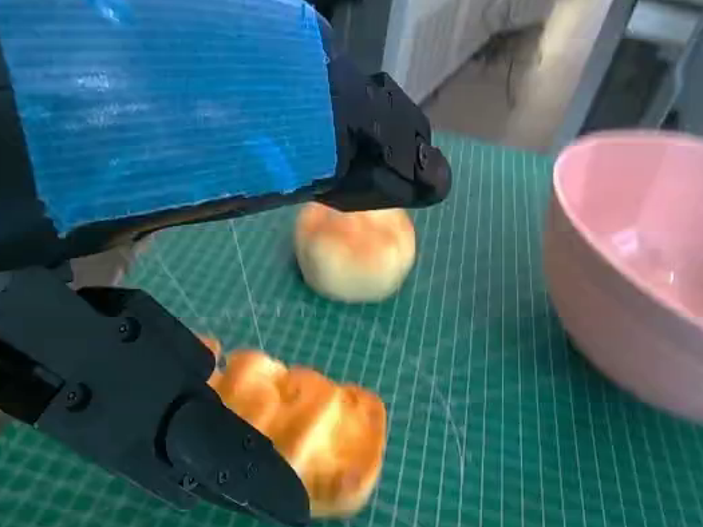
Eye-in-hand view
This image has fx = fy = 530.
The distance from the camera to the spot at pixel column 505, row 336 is 322 millimeters.
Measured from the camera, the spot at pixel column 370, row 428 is 217 millimeters away.
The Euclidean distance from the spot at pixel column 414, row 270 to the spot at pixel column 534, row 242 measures 107 millimeters.
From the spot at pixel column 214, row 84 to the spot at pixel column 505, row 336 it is 286 millimeters.
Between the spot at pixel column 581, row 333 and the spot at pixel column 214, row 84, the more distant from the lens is the spot at pixel column 581, row 333.
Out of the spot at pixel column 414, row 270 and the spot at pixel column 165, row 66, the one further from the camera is the spot at pixel column 414, row 270.
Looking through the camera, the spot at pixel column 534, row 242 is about 399 millimeters away.
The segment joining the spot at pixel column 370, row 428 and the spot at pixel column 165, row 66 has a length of 183 millimeters.
